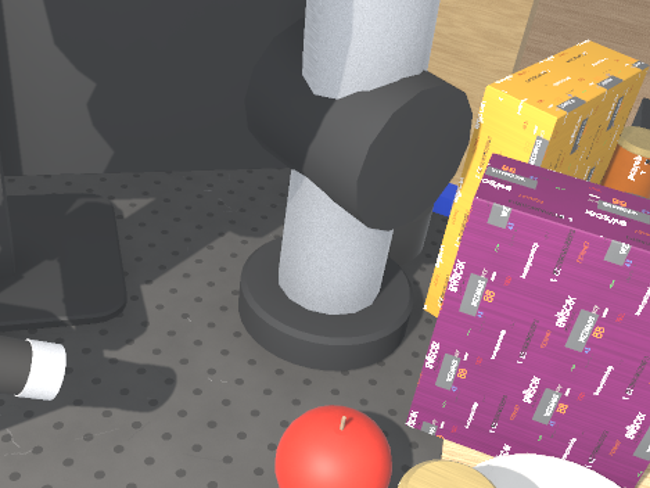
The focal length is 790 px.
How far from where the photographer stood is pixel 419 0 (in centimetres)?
46.3

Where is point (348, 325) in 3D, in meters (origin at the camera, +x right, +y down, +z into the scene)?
(0.018, 0.062, 0.596)

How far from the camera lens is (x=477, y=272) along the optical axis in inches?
18.72

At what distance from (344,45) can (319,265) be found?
0.17m

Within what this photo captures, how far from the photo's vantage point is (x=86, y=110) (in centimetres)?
58.9

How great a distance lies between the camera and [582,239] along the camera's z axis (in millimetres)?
439

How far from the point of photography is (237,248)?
27.98 inches

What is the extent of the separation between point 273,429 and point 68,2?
0.32m

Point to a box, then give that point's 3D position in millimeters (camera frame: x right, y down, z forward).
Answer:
(578, 320), at (153, 46, 468)

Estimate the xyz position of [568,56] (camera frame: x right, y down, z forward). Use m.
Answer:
(0.191, -0.147, 0.619)

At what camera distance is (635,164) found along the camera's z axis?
0.69m

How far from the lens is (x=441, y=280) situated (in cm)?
64.8

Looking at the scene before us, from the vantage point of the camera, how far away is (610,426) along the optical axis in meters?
0.50

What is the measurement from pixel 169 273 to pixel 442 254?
230 millimetres
